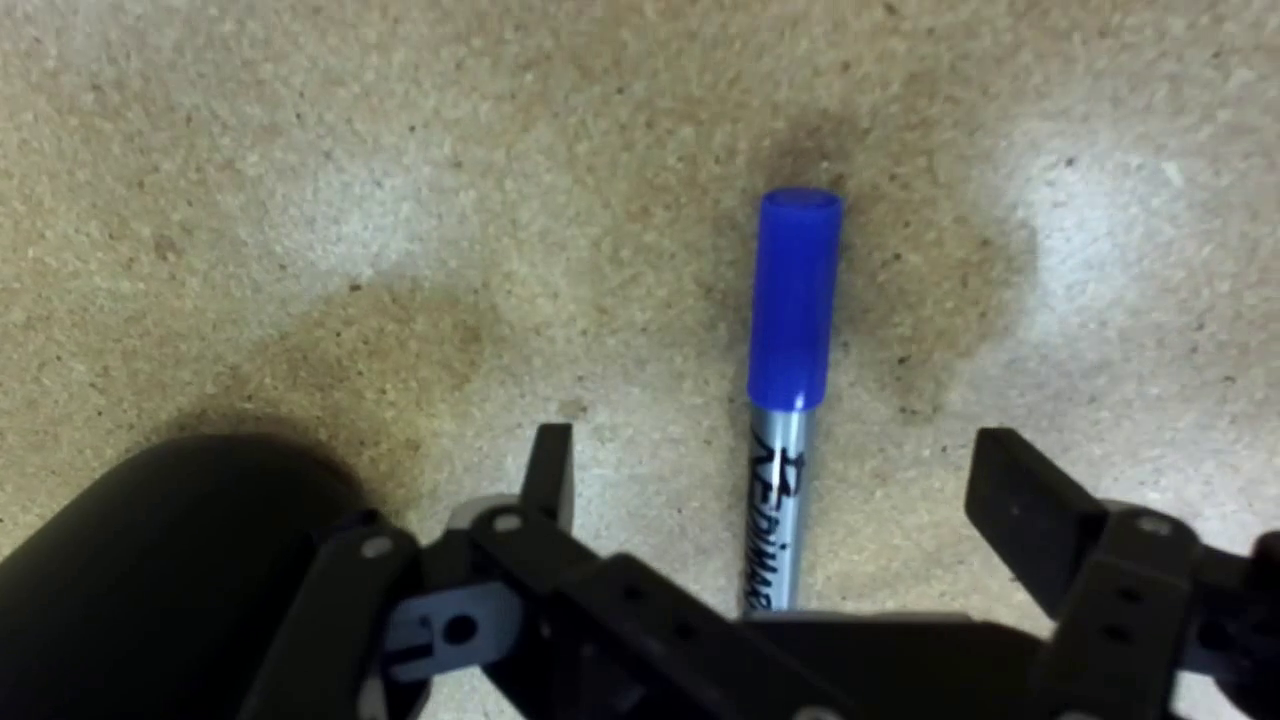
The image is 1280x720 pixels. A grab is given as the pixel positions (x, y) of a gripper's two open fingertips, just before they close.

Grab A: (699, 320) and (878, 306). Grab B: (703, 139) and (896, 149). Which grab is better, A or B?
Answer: A

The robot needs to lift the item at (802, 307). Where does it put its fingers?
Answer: [[699, 412], [857, 416]]

